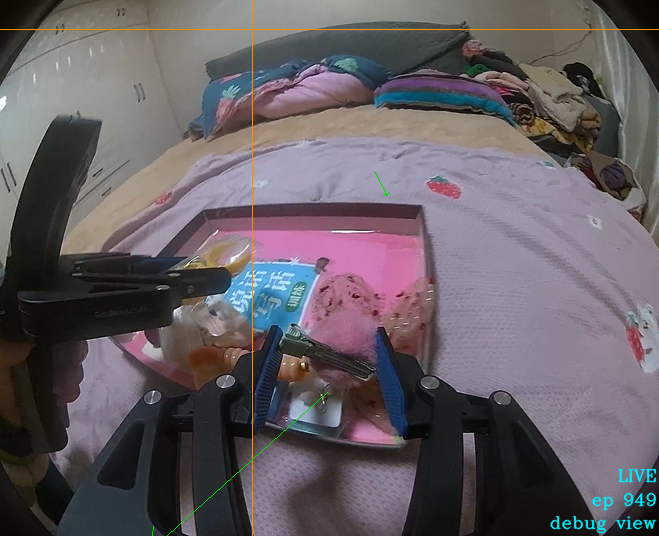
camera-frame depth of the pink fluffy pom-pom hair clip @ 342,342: 11 centimetres
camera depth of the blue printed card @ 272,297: 23 centimetres
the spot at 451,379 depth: 15 centimetres
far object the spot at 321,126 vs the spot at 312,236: The spot at 321,126
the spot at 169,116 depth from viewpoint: 199 centimetres
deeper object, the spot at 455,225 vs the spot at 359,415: The spot at 455,225
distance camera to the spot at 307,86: 99 centimetres
